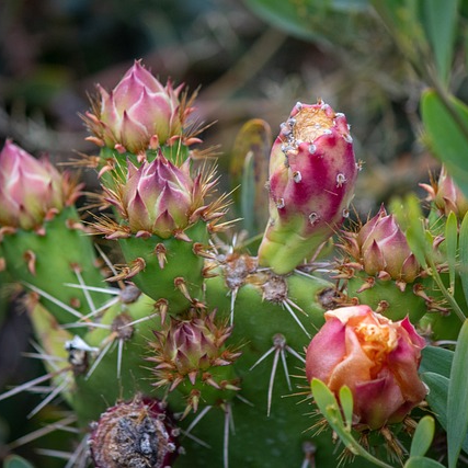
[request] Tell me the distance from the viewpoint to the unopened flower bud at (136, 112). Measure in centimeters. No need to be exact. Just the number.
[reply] 44
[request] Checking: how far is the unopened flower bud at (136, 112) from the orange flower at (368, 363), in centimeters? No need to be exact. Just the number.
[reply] 13
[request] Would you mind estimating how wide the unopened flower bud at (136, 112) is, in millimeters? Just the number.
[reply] 27
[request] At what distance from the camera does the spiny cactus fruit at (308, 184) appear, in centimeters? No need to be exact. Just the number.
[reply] 40
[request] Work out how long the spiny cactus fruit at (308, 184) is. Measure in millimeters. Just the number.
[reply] 54
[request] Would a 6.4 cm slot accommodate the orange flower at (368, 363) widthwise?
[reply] yes
